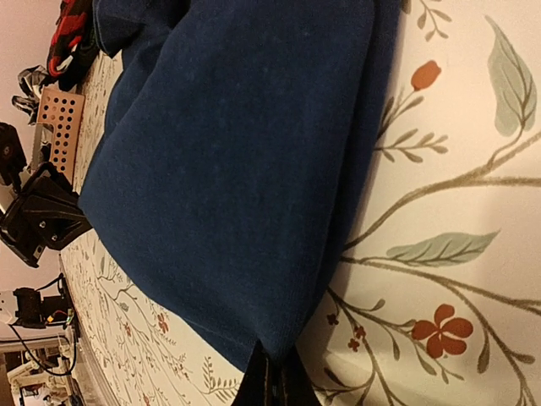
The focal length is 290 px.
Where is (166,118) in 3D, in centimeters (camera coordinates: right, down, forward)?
(-5.1, -4.0, 12.9)

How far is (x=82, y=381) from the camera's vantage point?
1.911 feet

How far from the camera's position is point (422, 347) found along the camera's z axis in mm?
64

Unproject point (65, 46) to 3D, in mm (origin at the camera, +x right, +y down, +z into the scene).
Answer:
(-327, -245, 329)

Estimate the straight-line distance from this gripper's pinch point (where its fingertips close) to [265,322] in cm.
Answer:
1.5

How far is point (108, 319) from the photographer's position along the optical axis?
0.270 metres

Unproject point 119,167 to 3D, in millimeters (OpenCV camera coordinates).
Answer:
(-94, -21, 160)

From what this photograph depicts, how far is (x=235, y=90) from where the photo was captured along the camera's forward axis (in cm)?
10.1

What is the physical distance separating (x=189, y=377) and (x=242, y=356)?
0.223 ft

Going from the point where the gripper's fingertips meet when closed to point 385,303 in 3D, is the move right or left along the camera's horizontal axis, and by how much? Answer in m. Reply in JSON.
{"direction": "right", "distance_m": 0.030}

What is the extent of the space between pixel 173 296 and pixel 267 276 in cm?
6.7

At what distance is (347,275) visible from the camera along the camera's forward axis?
8.2cm

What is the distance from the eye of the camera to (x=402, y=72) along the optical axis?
0.070 meters

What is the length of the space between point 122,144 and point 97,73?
31.0 centimetres

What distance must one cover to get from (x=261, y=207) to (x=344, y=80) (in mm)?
47

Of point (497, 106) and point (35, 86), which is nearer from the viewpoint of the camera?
point (497, 106)

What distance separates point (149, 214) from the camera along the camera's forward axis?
0.141 metres

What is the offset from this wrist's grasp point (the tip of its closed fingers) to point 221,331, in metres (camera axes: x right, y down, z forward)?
(-0.023, 0.003, 0.019)

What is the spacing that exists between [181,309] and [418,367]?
0.351 ft

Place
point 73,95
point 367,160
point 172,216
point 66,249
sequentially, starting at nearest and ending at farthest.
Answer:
1. point 367,160
2. point 172,216
3. point 73,95
4. point 66,249

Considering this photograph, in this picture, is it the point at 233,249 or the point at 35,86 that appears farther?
the point at 35,86

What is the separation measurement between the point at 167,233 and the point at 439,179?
11.5 centimetres

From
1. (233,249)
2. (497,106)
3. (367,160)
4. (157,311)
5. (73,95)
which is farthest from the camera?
(73,95)

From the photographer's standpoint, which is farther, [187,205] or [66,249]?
[66,249]

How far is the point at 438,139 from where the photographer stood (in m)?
0.064

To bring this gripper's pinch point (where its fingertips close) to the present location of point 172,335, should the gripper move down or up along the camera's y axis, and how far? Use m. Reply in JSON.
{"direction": "down", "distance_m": 0.030}

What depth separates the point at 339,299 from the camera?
83mm
